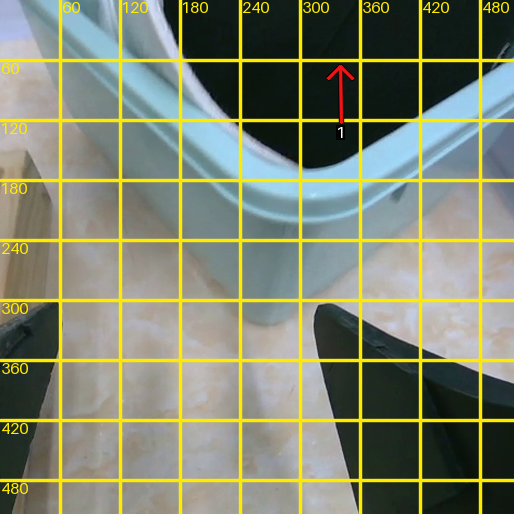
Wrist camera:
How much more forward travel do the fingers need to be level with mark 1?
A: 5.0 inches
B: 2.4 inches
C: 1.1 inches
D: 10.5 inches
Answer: A
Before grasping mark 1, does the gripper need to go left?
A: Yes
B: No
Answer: B
